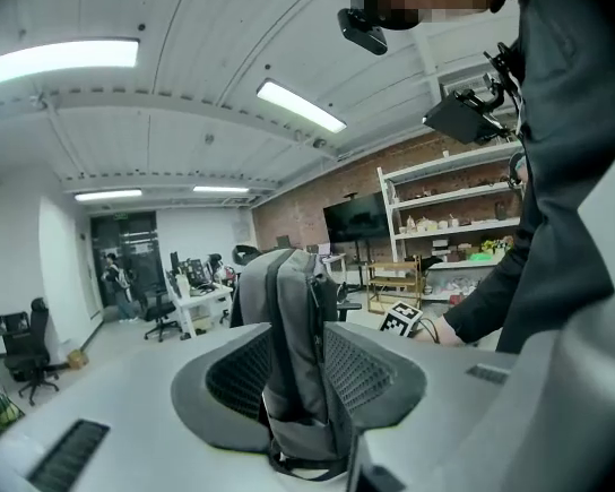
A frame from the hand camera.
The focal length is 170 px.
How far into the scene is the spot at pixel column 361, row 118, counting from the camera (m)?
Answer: Around 2.301 metres.
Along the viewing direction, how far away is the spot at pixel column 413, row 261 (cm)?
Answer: Around 223.1 centimetres.
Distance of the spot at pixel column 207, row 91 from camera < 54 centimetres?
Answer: Nope.
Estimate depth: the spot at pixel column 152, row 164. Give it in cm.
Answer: Around 219.3 centimetres.
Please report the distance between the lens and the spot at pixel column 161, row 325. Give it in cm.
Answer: Around 221.3 centimetres.
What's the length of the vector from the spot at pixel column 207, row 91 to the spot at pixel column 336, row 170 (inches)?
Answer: Around 111.7 inches.
